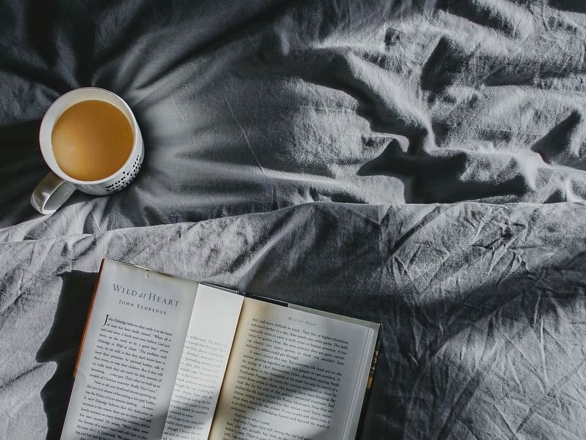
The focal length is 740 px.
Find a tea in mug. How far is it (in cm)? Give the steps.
Position in the image: (91, 140)
Edge pixels: (57, 165), (125, 116)
Apparent span = √((125 - 57)² + (165 - 116)²) = 84 px
Actual span ≈ 7.0 cm
Distance = focal length × actual span / apparent span = 740 × 7.0 / 84 = 61.7 cm
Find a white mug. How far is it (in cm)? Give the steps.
Position in the image: (65, 182)
Edge pixels: (45, 215), (116, 95)
Apparent span = √((116 - 45)² + (215 - 95)²) = 139 px
Actual span ≈ 11.6 cm
Distance = focal length × actual span / apparent span = 740 × 11.6 / 139 = 61.8 cm
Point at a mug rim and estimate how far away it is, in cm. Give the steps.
Position in the image: (69, 103)
Edge pixels: (40, 143), (132, 113)
Apparent span = √((132 - 40)² + (143 - 113)²) = 97 px
Actual span ≈ 8.2 cm
Distance = focal length × actual span / apparent span = 740 × 8.2 / 97 = 62.6 cm
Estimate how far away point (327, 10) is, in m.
0.640
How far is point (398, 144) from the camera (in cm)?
65.1
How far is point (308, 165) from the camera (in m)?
0.647
